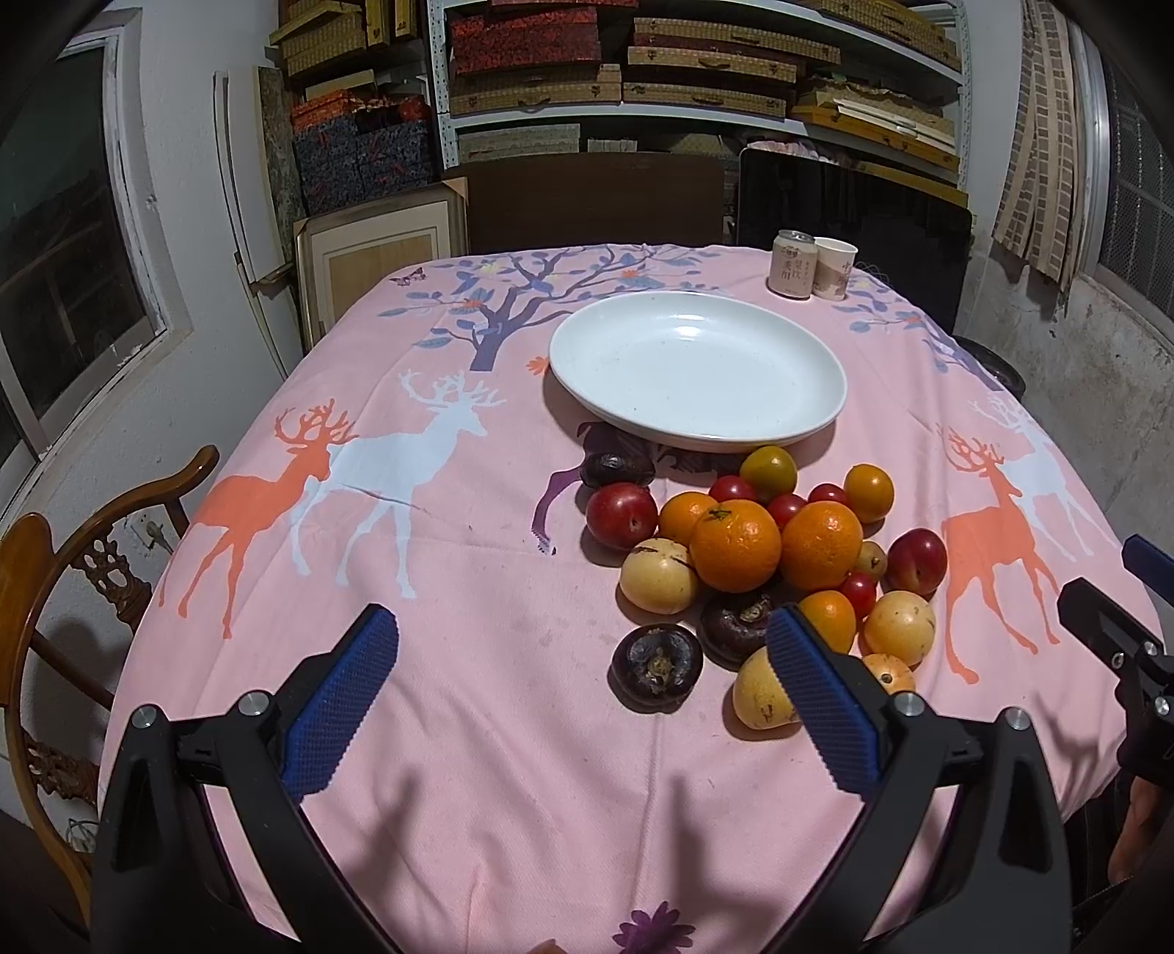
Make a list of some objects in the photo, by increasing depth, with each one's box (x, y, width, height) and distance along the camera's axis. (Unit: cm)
1. pale yellow fruit: [862, 653, 54, 42]; 16.0 cm
2. pale yellow fruit: [732, 647, 67, 84]; 16.2 cm
3. pale yellow fruit: [864, 591, 72, 76]; 17.9 cm
4. orange fruit: [798, 590, 59, 63]; 18.3 cm
5. orange fruit: [779, 501, 84, 90]; 18.9 cm
6. orange fruit: [689, 499, 92, 94]; 19.5 cm
7. red cherry tomato: [839, 571, 39, 52]; 20.0 cm
8. pale yellow fruit: [619, 538, 82, 78]; 21.4 cm
9. orange fruit: [657, 491, 60, 55]; 24.2 cm
10. orange fruit: [843, 464, 51, 59]; 24.5 cm
11. red cherry tomato: [767, 493, 40, 38]; 24.9 cm
12. red cherry tomato: [808, 483, 39, 23]; 25.3 cm
13. red cherry tomato: [709, 475, 48, 28]; 26.1 cm
14. white oval plate: [549, 291, 298, 160]; 39.0 cm
15. paper cup: [812, 237, 46, 64]; 50.2 cm
16. wooden picture frame: [295, 180, 173, 173]; 123.4 cm

